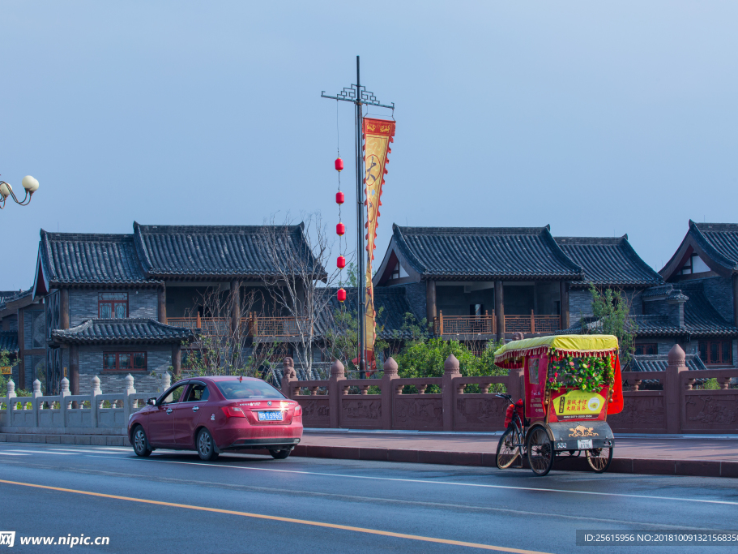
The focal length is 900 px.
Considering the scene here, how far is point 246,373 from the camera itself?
35452 mm

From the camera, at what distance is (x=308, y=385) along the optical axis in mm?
24319

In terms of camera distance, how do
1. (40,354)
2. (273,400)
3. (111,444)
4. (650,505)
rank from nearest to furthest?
(650,505) < (273,400) < (111,444) < (40,354)

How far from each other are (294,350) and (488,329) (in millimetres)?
9606

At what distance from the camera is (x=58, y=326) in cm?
4166

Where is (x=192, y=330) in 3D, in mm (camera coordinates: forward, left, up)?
(41176, 8113, -2456)

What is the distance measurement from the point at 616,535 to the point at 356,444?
10.3m

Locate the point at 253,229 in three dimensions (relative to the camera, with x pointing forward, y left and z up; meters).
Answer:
(46.03, 5.90, 2.45)

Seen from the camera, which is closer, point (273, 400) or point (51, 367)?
point (273, 400)

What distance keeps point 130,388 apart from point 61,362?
19.4 metres

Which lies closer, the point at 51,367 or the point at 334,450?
the point at 334,450

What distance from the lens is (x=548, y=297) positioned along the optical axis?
46890mm

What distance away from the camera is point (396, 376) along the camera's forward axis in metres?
21.7

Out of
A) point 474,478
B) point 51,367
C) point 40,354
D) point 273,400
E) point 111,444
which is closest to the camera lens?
point 474,478

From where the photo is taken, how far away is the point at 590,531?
778cm

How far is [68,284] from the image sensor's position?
40423 millimetres

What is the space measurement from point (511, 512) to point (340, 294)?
56.4ft

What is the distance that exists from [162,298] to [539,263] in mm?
19008

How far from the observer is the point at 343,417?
23.2 metres

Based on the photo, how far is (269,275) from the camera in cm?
4255

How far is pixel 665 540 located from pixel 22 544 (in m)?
5.38

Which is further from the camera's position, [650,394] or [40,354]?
[40,354]

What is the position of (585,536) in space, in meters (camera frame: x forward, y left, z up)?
(7.58, -1.81, -2.17)
